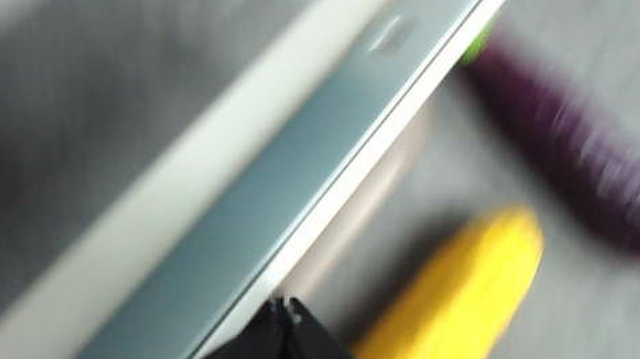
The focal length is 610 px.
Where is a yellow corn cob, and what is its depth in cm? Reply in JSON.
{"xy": [429, 346], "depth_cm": 24.0}
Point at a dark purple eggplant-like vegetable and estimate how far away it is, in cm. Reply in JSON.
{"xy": [633, 201], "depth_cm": 28.9}
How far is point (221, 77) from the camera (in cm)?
27.9
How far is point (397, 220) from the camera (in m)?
0.289
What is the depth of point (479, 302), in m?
0.250
